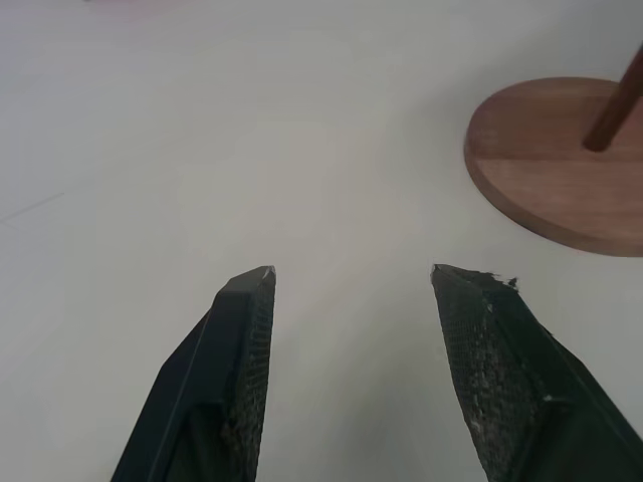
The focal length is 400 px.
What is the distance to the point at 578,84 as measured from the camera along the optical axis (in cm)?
25.9

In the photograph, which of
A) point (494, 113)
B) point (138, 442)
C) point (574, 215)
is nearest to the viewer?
point (138, 442)

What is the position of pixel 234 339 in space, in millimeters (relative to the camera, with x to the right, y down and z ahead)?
(-14, 16, 66)

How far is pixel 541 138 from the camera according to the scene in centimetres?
23.0

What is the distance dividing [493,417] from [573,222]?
160mm

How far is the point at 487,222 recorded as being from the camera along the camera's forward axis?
8.30 inches

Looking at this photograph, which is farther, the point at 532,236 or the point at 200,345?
the point at 532,236

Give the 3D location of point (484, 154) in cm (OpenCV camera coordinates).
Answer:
(9.2, -5.2, 22.6)

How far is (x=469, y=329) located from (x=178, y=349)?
55mm

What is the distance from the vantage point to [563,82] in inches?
10.30

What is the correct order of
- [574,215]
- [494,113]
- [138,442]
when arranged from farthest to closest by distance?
1. [494,113]
2. [574,215]
3. [138,442]

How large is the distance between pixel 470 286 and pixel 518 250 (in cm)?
14.0

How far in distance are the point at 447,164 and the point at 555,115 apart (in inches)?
2.88

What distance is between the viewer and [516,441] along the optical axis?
6.3cm

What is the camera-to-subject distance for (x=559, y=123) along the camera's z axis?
23.7 cm

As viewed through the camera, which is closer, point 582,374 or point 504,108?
point 582,374

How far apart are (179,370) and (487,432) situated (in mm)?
55

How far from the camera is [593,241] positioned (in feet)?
0.62

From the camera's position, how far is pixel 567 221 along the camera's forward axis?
194mm

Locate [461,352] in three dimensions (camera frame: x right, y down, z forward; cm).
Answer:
(2.9, 2.2, 8.3)

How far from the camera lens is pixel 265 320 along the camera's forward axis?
0.08 metres

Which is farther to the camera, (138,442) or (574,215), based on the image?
(574,215)

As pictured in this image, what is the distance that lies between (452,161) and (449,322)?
17.1cm
